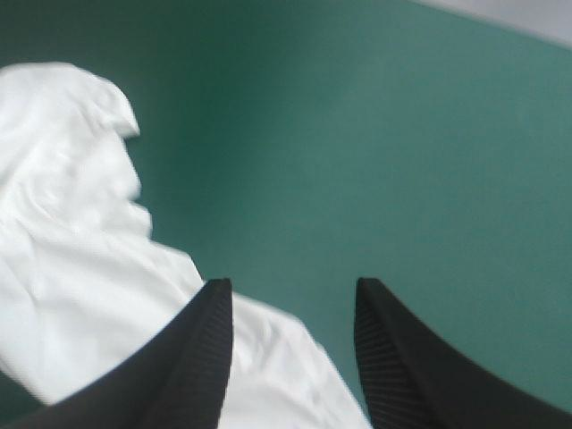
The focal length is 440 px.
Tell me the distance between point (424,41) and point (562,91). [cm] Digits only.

17.0

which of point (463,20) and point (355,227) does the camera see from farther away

point (463,20)

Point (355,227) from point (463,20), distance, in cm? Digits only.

31.5

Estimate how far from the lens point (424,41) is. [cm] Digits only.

54.3

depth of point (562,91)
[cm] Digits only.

52.5

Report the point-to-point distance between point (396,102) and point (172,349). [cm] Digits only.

47.0

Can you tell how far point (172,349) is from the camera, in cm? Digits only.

8.4

